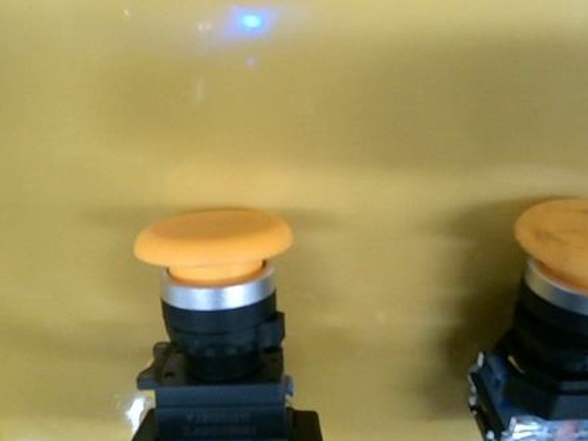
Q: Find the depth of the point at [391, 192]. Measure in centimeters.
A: About 14.6 cm.
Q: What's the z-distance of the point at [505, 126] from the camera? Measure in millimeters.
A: Around 140 mm.
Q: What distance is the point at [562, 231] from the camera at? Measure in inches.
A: It's about 5.2 in away.
